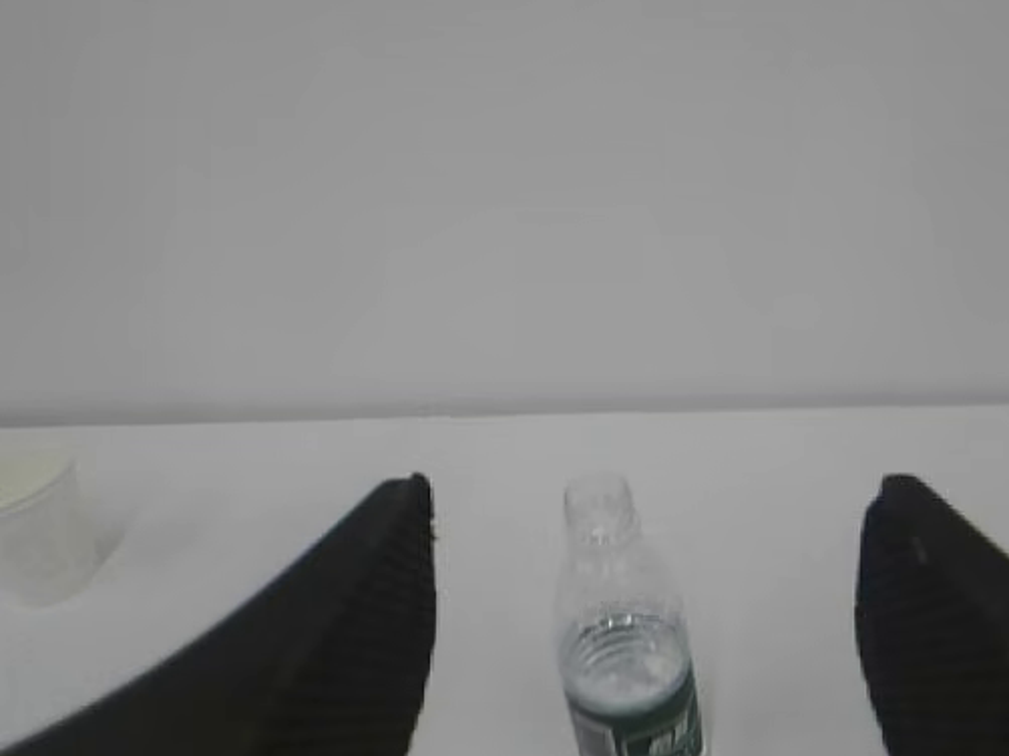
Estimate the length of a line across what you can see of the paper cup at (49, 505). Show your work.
Real size ≈ 9.9 cm
Edge pixels: (49, 451), (49, 604)
Size in the image = 604 - 451 = 153 px
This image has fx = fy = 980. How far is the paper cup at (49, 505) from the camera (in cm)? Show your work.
Distance = focal length × real size / size in the image = 980 × 9.9 / 153 = 63.4 cm
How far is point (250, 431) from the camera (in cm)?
78.4
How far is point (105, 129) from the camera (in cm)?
68.1
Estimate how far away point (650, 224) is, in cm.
69.1
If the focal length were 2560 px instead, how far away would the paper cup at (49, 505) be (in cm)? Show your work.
Distance = focal length × real size / size in the image = 2560 × 9.9 / 153 = 165.6 cm
